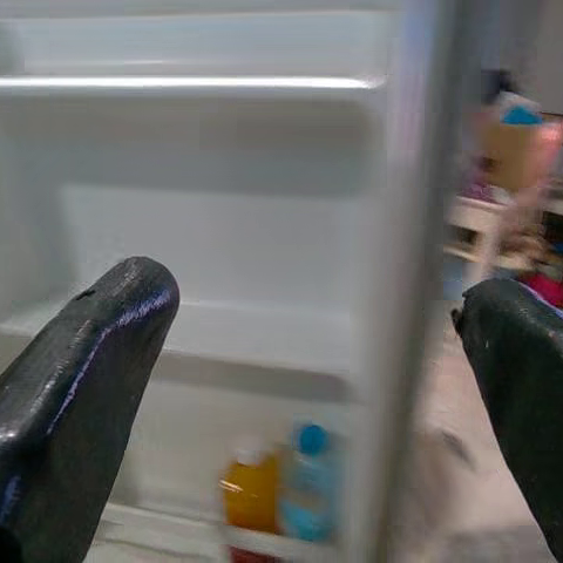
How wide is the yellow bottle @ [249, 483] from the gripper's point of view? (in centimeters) 5.9cm
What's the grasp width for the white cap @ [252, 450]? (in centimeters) 3.3cm
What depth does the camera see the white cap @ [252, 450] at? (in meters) 0.464m
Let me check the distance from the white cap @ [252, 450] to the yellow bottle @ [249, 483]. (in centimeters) 3.1cm
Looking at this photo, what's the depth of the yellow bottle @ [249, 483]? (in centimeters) 46.0cm
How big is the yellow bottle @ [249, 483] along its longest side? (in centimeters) 8.9cm
